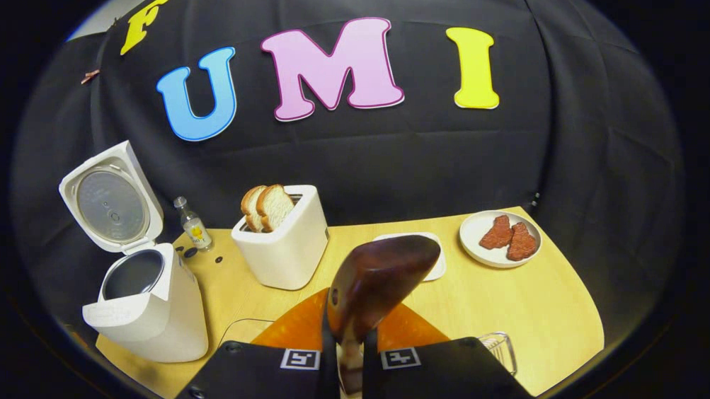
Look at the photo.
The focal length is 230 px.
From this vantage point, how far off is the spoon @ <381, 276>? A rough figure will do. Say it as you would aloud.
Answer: sixty-four millimetres
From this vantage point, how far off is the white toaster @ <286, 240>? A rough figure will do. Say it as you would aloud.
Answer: three hundred sixty-three millimetres
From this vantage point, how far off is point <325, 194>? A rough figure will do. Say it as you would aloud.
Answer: six hundred sixty-seven millimetres
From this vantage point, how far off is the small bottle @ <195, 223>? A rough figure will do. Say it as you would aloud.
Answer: five hundred eleven millimetres
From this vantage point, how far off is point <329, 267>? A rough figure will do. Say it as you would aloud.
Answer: four hundred seventy-nine millimetres
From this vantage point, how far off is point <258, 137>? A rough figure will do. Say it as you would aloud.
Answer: five hundred seventy-four millimetres
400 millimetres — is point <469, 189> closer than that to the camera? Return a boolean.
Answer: false
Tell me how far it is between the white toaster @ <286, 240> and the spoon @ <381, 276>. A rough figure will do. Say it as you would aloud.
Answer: three hundred twenty-eight millimetres
